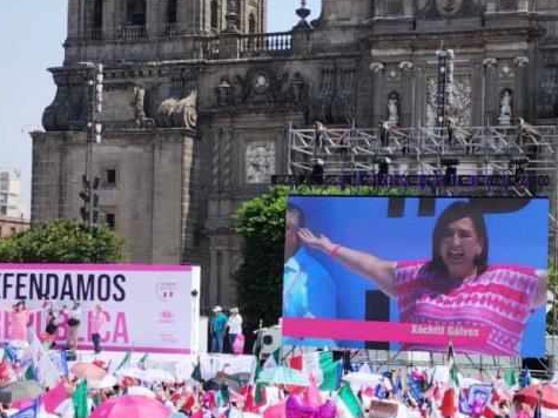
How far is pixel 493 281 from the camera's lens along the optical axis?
37862 millimetres

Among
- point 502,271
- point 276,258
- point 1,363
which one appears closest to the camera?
point 1,363

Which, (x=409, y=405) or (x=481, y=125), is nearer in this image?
(x=409, y=405)

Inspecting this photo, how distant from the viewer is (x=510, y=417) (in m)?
22.6

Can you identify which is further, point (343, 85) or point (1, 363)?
point (343, 85)

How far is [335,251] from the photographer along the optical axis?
3990cm

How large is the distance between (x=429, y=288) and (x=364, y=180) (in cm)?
723

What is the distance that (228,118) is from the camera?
65334mm

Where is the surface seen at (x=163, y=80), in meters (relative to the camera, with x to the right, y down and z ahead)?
(-4.39, -4.91, 66.55)

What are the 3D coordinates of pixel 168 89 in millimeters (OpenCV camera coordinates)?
(-4212, -4549, 66544)

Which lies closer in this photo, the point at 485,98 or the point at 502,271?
the point at 502,271

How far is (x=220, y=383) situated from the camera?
29.9 m

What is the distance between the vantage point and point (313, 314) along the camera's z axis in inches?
1557

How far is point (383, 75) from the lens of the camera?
6162cm

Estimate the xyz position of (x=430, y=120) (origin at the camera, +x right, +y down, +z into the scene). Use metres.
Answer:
(5.28, -3.09, 60.73)

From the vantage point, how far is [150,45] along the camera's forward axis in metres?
66.6

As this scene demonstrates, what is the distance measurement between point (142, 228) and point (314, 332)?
26.6 meters

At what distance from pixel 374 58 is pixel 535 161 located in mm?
14219

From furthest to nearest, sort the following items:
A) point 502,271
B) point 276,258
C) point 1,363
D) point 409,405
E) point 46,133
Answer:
1. point 46,133
2. point 276,258
3. point 502,271
4. point 1,363
5. point 409,405

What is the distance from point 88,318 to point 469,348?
8.61 m

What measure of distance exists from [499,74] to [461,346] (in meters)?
23.7

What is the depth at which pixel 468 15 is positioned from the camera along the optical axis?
199 feet

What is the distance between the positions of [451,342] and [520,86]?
78.0 feet
